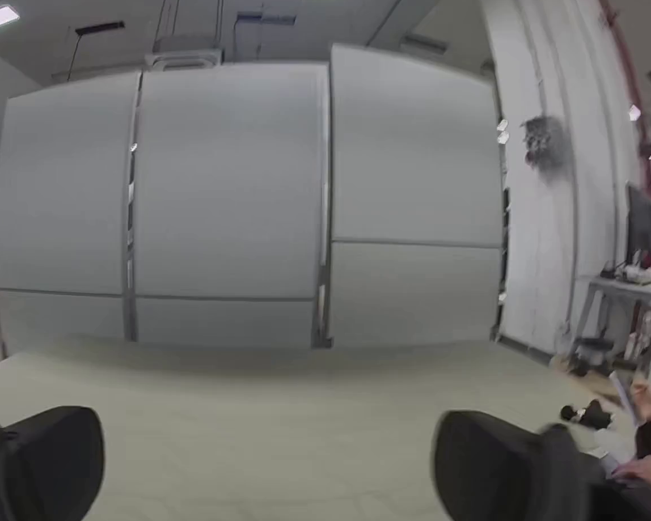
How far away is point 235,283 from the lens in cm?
94.2

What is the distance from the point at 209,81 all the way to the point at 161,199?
1.337ft

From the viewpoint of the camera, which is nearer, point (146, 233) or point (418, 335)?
point (146, 233)

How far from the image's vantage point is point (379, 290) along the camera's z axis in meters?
1.029

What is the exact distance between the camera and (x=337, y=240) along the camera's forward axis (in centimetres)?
99.0

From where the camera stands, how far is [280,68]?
35.82 inches

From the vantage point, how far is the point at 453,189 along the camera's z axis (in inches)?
41.78

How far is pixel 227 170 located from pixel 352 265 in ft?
1.577

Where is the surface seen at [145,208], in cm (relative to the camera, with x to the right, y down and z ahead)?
(-54.2, -16.1, 86.7)

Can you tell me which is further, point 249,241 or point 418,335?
point 418,335

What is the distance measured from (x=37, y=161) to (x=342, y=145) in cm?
106.0

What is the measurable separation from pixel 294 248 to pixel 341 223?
0.163 meters

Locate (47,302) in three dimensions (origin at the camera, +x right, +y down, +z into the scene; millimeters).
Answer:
(-949, 149, 824)

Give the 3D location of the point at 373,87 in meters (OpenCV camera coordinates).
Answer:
(0.176, -0.571, 0.976)

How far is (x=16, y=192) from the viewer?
0.762 metres

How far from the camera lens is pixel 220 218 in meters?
0.916

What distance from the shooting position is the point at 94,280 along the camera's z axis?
0.852 metres

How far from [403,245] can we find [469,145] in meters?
0.459

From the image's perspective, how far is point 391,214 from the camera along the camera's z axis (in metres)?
1.019

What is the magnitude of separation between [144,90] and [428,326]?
1.232m
